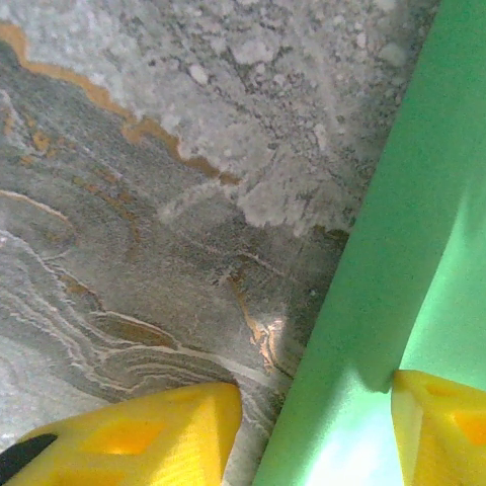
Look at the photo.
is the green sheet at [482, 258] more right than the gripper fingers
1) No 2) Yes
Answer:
2
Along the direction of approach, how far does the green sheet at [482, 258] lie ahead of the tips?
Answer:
0.7 cm
